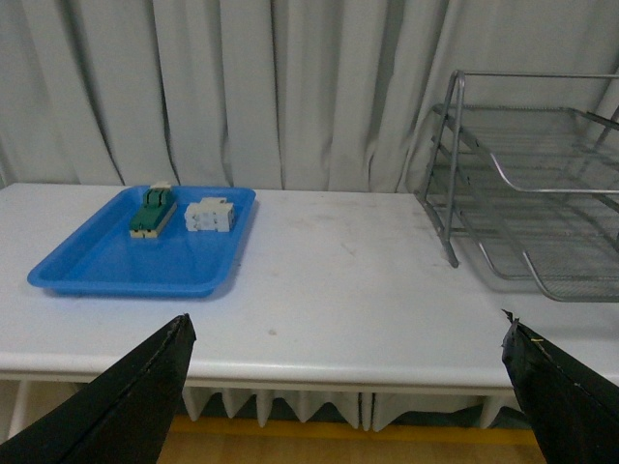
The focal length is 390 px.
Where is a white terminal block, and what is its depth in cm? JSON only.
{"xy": [214, 213], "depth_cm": 64.4}
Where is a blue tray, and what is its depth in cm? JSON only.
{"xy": [100, 260], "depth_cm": 58.3}
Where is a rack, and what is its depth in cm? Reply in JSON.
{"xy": [506, 181], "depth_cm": 46.1}
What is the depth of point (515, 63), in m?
0.63
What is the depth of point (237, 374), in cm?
41.0
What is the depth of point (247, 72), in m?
0.65
